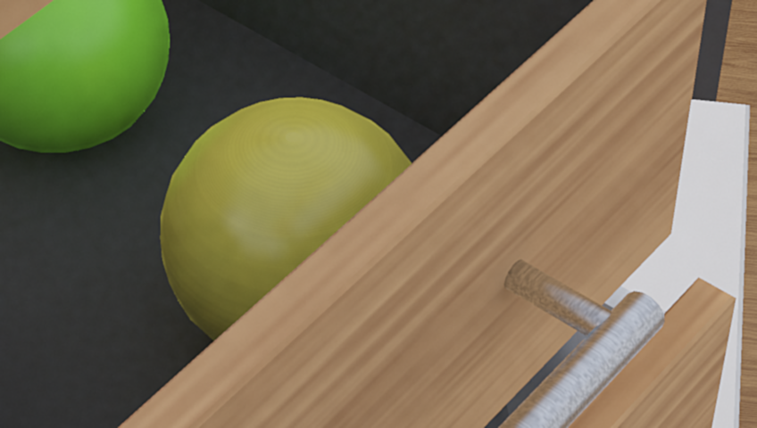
How far does the camera sit from the surface at <253, 397>? approximately 43.8 cm
Find the distance between the surface at <119, 122> and the camera. approximately 59.2 cm
I want to know how far the surface at <328, 5> is from the camera. approximately 61.7 cm
What is the distance between the camera and the surface at <439, 183>? approximately 46.9 cm
Give the 3D distance separating the surface at <170, 330> and the surface at <439, 183>. approximately 12.6 cm
Distance between the surface at <119, 122> and the surface at <524, 393> please approximately 14.0 cm
depth from camera for the surface at <170, 330> approximately 56.9 cm
The surface at <50, 333> and the surface at <253, 397>: distance? approximately 14.3 cm
